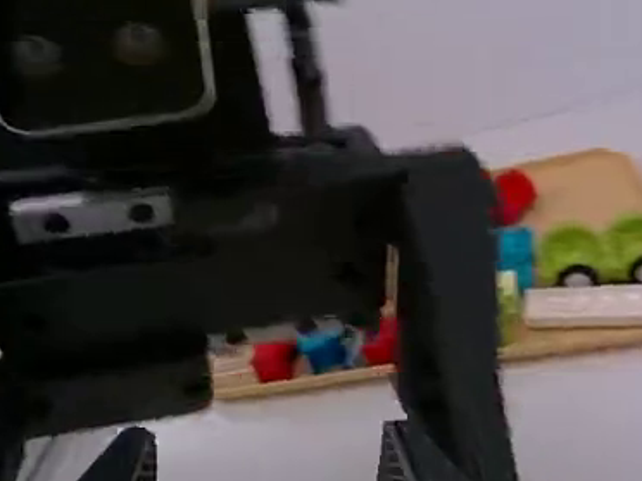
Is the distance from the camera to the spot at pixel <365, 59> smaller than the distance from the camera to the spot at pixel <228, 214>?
no
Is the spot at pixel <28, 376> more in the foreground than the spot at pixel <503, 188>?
yes
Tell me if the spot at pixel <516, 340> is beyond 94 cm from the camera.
no
